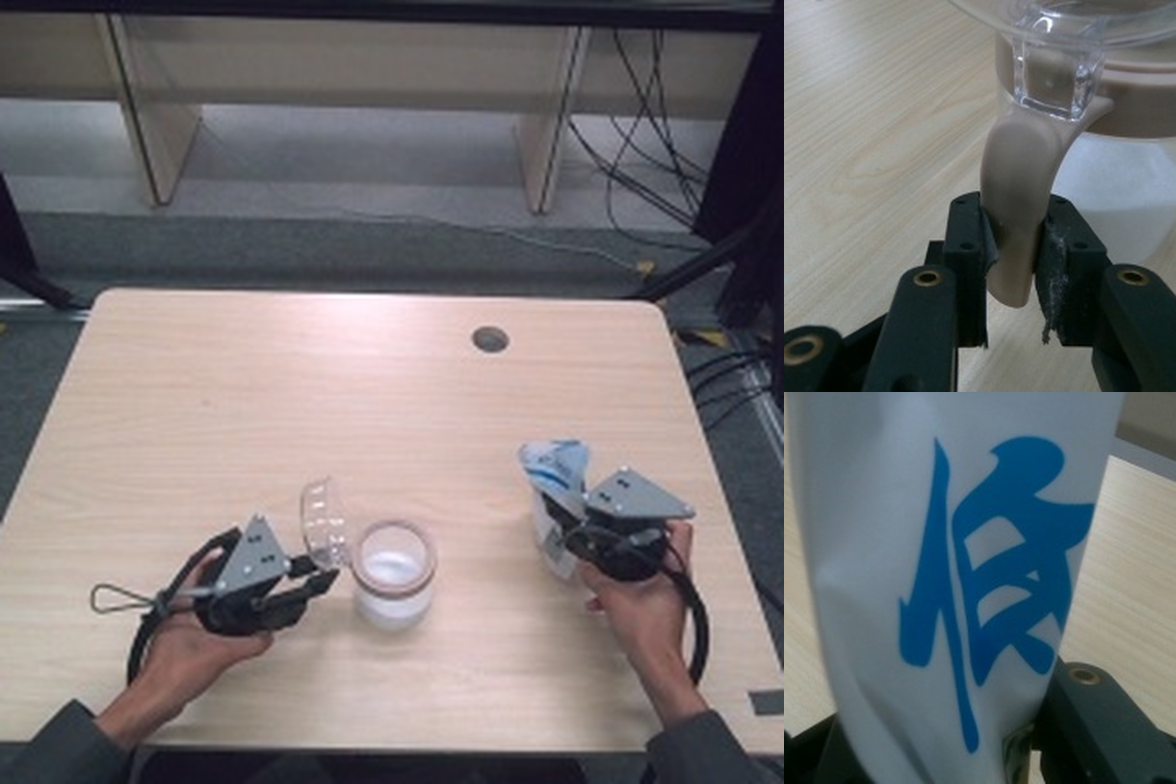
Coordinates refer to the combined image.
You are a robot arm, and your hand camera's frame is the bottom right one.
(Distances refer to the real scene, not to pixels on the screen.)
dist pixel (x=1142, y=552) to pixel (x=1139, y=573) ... 2.8 cm
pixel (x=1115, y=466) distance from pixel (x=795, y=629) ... 35.3 cm
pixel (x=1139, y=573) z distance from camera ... 27.5 cm
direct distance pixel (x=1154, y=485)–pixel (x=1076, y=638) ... 24.8 cm
